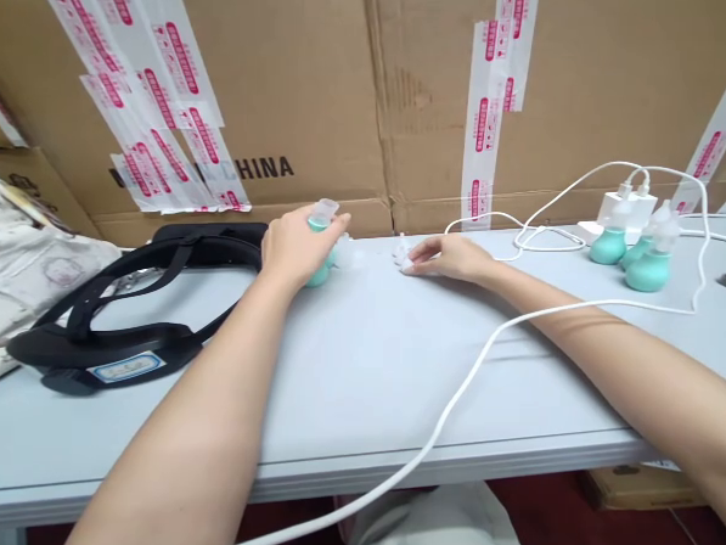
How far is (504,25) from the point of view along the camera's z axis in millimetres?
379

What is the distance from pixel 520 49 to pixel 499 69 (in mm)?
33

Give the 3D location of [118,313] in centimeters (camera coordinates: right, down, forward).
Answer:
(-26.1, 5.8, 44.7)

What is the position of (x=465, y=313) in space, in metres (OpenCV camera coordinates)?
(0.103, 0.053, 0.369)

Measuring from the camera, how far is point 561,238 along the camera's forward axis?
0.488 meters

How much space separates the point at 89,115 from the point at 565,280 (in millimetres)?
588

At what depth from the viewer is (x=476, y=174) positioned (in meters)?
0.497

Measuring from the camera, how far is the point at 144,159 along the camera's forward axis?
493mm

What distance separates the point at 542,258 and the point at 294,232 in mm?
303

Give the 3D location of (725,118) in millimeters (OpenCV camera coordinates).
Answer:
(477, -268, 436)

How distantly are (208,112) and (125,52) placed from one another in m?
0.097

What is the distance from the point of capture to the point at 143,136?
0.473 m

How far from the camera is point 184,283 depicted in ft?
1.595

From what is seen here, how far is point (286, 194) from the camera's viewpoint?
0.535 metres

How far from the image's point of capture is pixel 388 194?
52.8cm

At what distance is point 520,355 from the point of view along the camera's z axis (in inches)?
11.89
